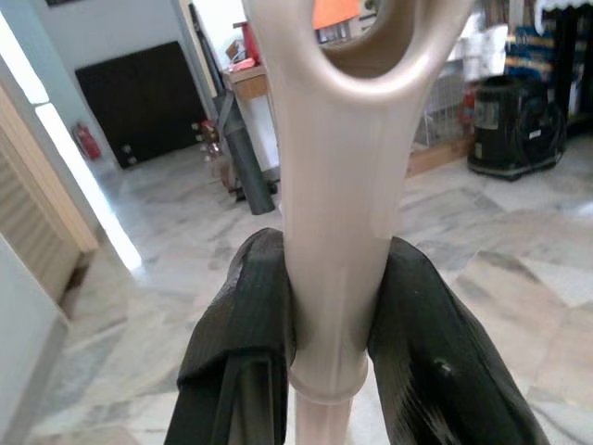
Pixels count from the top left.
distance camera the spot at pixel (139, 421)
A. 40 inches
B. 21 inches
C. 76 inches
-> A
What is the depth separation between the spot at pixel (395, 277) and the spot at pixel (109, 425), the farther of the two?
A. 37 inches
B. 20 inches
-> A
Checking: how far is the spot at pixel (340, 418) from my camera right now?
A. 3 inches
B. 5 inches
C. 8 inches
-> B
